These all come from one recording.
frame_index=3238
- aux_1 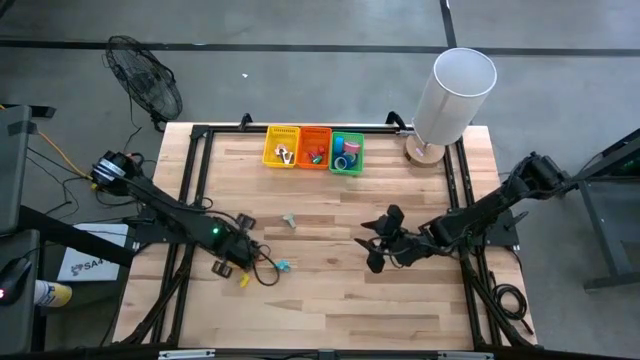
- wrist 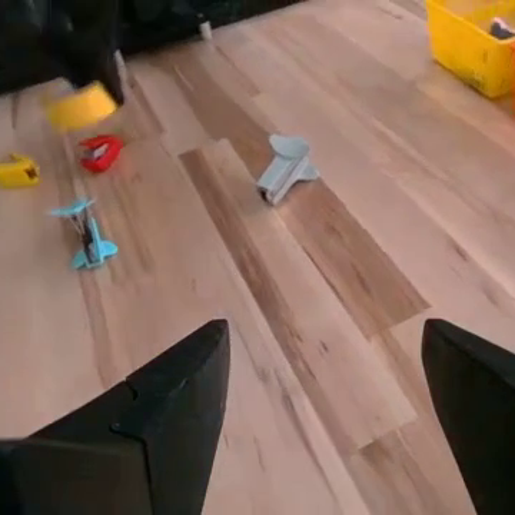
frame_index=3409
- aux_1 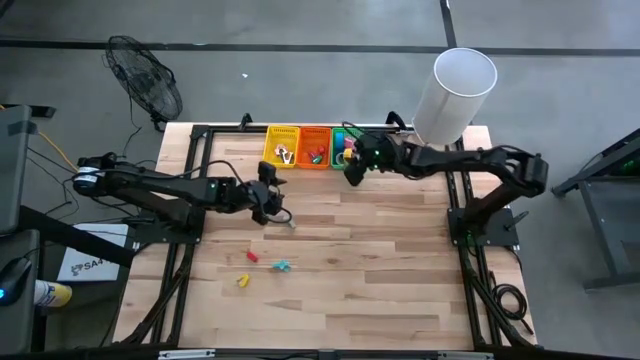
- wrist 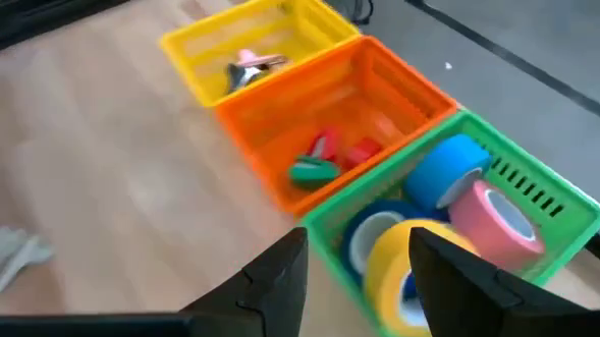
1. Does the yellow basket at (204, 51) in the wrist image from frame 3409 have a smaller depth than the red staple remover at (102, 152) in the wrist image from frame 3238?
yes
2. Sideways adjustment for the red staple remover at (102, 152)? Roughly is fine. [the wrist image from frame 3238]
173 mm to the left
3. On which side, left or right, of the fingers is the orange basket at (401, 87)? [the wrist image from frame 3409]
right
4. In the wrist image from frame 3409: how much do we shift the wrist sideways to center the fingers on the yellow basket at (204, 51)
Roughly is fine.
140 mm to the left
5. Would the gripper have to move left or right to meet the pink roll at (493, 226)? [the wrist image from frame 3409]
right
